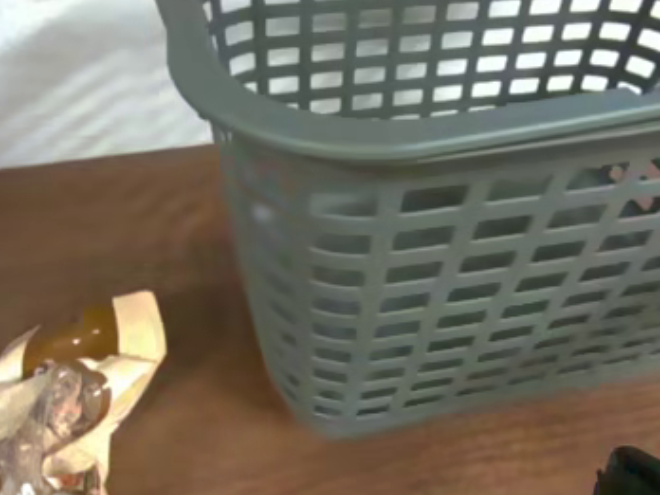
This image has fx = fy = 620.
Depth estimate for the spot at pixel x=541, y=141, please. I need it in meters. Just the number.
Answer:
0.218
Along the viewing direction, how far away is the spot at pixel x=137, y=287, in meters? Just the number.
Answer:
0.511
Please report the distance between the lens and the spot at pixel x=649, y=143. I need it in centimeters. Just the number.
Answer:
23.5
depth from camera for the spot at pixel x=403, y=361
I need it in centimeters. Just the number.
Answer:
35.5
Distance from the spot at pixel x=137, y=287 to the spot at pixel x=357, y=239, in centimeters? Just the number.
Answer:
30.0
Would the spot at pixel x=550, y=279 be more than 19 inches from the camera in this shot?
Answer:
no
